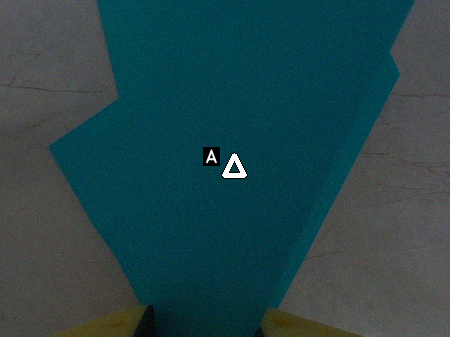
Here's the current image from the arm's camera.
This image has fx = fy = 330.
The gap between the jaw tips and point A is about 4.7 cm.
